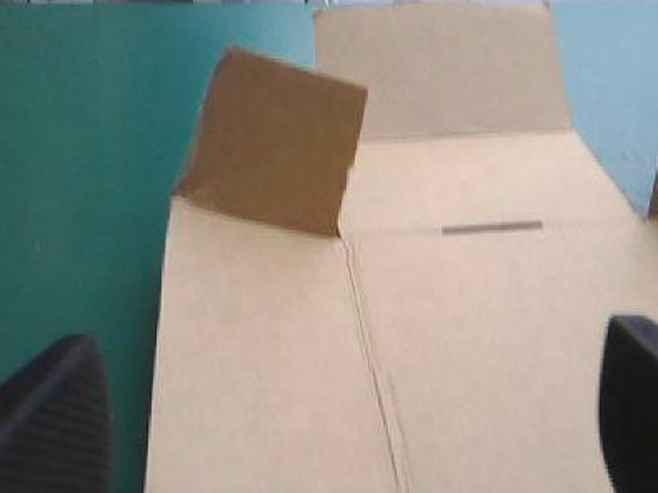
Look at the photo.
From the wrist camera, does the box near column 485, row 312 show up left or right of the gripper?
Right.
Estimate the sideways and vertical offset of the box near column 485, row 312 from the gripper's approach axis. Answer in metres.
0.073m to the right, 0.146m down.
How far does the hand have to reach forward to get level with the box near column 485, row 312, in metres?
0.267m.
